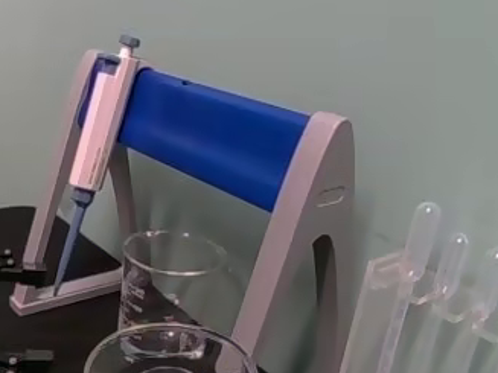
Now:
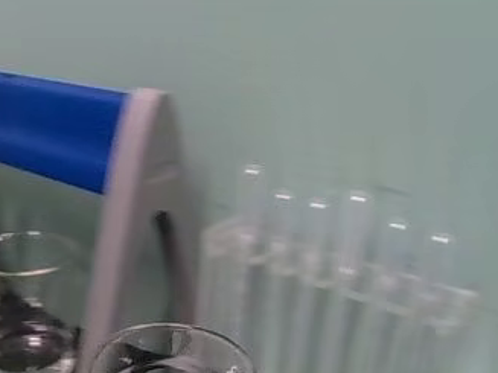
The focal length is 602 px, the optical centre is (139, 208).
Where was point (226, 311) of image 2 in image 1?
[376, 344]
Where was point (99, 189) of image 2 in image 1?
[267, 205]
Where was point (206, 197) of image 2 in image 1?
[367, 225]
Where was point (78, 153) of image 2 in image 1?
[249, 167]
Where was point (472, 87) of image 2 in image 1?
out of view
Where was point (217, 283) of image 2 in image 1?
[372, 316]
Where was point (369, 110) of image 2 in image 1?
out of view
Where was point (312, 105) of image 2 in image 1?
out of view
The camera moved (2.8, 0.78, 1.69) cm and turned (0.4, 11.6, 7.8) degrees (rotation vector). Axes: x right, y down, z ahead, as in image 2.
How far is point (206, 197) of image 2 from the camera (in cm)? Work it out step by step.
In image 1: (367, 225)
Lens distortion: small
Without the rotation = (367, 225) rotated by (-0.4, -11.6, -7.8) degrees = (237, 207)
Shift in x = 237 - 206 = 31 px
Pixels from centre = 237 - 139 = 98 px
Depth = (focal length * move right - pixels from centre * move ahead) / shift = (602 * 2.8 - 98 * 1.69) / 31 = (1685.6 - 165.62) / 31 = 1519.98 / 31 = 49.0 cm
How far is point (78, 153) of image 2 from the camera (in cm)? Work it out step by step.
In image 1: (249, 167)
Lens distortion: small
Without the rotation = (249, 167) rotated by (-0.4, -11.6, -7.8) degrees = (120, 166)
Shift in x = 120 - 78 = 42 px
Pixels from centre = 120 - 139 = -19 px
Depth = (focal length * move right - pixels from centre * move ahead) / shift = (602 * 2.8 - (-19) * 1.69) / 42 = (1685.6 - (-32.11)) / 42 = 1717.71 / 42 = 40.9 cm
